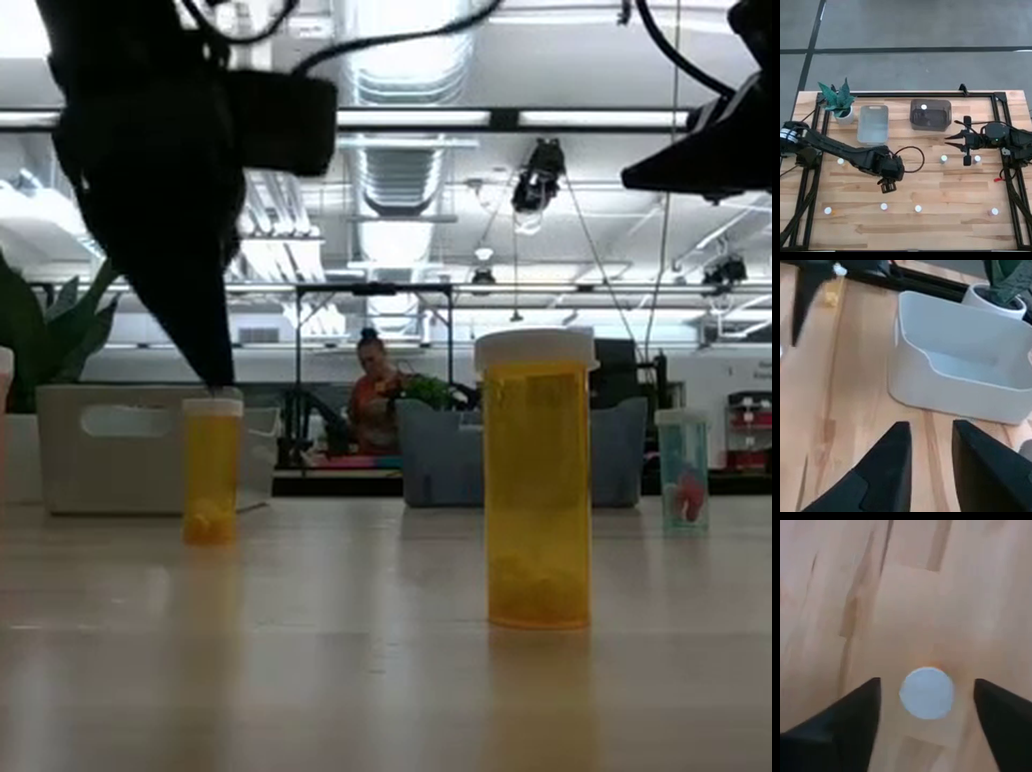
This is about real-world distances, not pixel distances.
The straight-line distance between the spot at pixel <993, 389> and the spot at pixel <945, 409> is 5.9 cm.
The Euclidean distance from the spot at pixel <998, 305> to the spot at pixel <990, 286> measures 3.1 cm.
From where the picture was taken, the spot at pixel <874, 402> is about 41.4 cm away.
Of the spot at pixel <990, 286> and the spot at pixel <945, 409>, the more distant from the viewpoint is the spot at pixel <990, 286>.
